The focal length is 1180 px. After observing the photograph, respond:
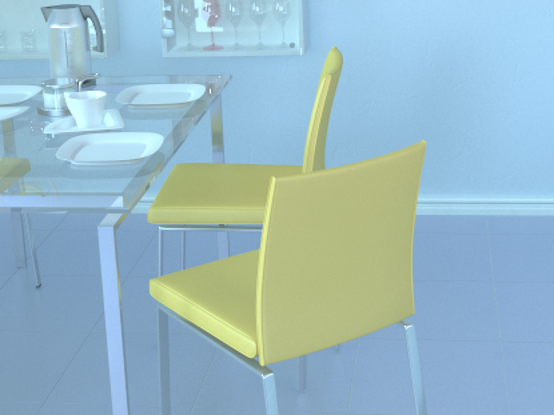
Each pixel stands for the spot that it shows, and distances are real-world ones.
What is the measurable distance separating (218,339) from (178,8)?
1.61m

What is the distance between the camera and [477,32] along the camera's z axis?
3724mm

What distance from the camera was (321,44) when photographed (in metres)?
3.80

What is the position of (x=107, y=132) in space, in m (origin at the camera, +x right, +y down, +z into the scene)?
(-0.40, -0.18, 2.79)

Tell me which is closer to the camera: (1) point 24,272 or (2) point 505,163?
(1) point 24,272

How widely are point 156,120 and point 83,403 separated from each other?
689 millimetres

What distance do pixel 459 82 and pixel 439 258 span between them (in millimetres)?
604

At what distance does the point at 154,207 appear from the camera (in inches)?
115

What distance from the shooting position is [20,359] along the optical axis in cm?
302

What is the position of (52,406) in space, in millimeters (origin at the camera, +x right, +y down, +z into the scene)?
(-519, 457, 2776)

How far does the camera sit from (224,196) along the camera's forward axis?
2.98 m

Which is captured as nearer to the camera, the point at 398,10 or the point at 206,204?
the point at 206,204

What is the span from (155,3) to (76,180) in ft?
4.99

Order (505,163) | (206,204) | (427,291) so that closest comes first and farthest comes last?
(206,204), (427,291), (505,163)

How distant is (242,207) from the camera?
2903 millimetres

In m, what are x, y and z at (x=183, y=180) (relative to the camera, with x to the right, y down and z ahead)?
(-0.25, -0.07, 3.12)

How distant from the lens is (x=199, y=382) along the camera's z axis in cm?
286

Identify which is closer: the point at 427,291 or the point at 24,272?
the point at 427,291

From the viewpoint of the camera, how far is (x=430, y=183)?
3.91 m

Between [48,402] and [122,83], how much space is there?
951 mm

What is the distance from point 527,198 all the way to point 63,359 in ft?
5.42

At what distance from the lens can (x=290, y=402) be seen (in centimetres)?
275

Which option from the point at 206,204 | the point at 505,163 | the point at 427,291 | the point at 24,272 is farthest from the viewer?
the point at 505,163
